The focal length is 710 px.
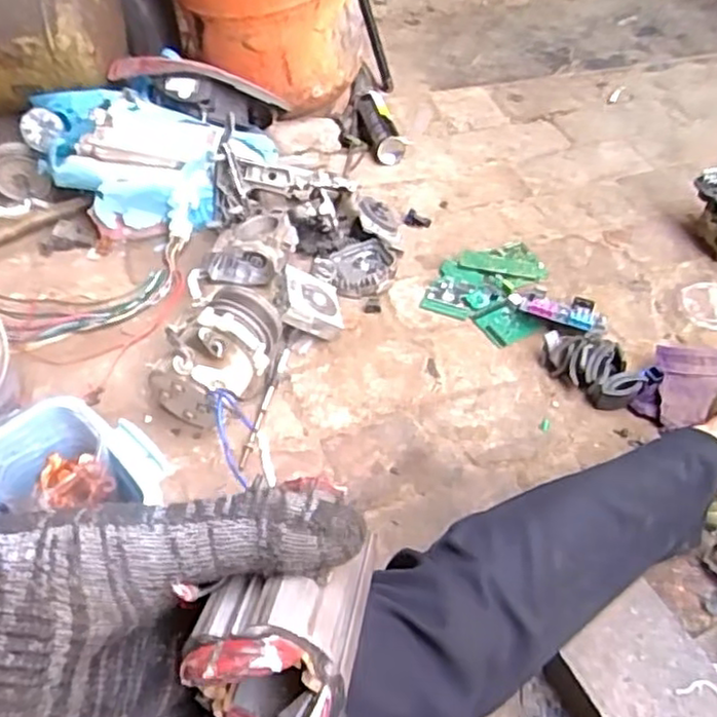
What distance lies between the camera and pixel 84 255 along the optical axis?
3.757 feet

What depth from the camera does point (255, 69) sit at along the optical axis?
125.6 cm

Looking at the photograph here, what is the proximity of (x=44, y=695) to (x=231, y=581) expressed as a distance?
6.1cm

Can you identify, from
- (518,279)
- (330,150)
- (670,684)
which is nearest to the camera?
(670,684)

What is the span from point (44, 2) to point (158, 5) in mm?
376

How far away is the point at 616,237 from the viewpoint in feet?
3.57

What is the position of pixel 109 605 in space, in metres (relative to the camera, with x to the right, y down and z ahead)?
(-0.071, 0.071, 0.202)

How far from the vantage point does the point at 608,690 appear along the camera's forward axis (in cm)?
61.9

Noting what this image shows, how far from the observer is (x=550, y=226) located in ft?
3.67

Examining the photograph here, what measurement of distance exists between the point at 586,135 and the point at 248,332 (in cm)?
77.9

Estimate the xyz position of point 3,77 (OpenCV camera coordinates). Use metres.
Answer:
(-0.572, -0.453, 1.140)

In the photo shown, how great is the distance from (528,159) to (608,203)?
17.1cm

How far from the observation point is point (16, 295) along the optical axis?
108.1 centimetres

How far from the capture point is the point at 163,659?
23.8 cm

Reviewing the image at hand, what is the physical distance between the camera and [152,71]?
117.8 cm

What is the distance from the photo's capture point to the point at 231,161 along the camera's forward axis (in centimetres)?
108.3

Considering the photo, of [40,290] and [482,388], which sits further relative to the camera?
[40,290]

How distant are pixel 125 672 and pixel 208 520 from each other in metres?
0.06

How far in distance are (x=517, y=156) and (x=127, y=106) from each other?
0.66 metres

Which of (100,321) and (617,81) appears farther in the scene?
(617,81)

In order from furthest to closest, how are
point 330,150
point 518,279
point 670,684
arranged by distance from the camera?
point 330,150 → point 518,279 → point 670,684

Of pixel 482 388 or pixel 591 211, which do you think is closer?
pixel 482 388

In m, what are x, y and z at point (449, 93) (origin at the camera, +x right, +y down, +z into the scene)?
(0.181, -0.528, 1.411)
